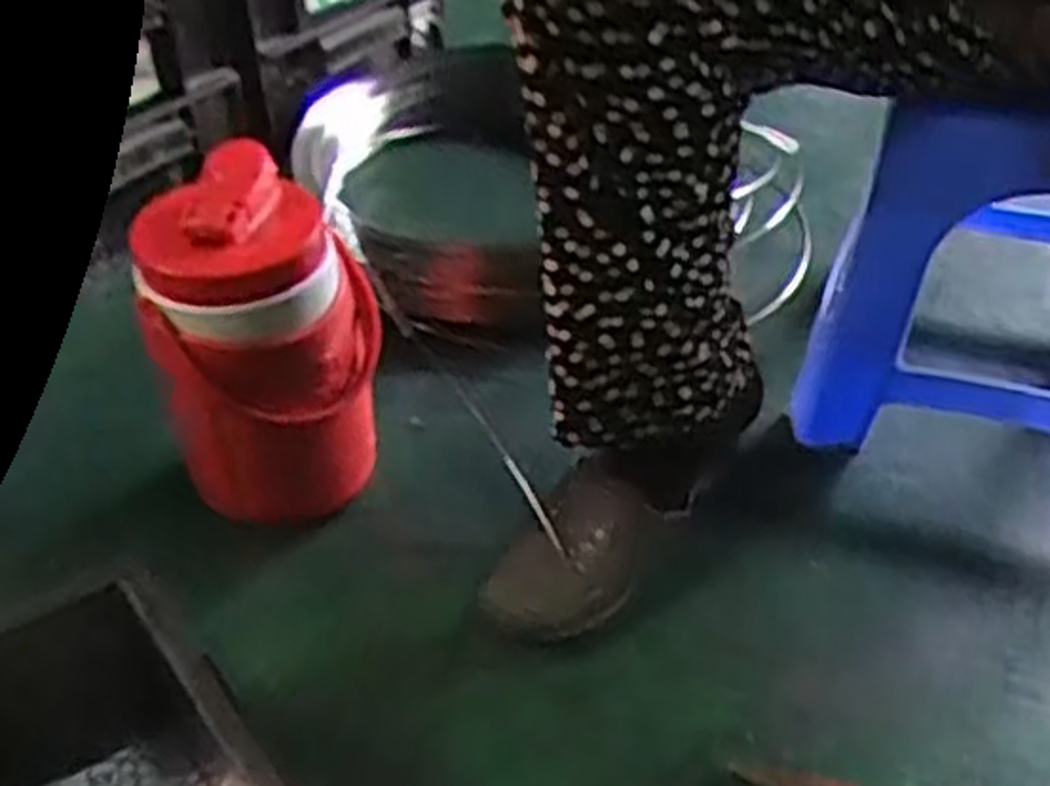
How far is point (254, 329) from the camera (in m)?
0.72
